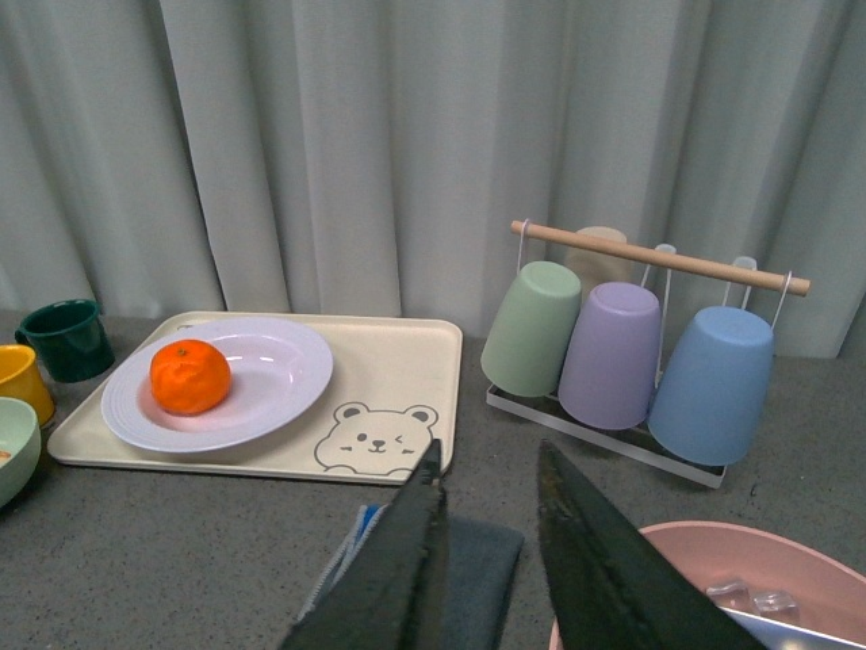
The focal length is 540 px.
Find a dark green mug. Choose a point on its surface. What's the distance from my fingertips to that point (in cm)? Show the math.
Where the fingertips would meet: at (476, 452), depth ≈ 10.0 cm
Dark green mug: at (64, 332), depth ≈ 58.2 cm
Ahead = object depth − fingertip depth = 58.2 − 10.0 = 48.2 cm
Right of the fingertips ≈ -41.1 cm
Down from the fingertips ≈ -2.2 cm
Total distance = √(ahead² + right² + down²) = √(48.2² + (-41.1)² + (-2.2)²) = 63.4 cm
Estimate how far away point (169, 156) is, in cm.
59.8
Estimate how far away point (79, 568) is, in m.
0.401
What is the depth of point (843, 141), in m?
0.547
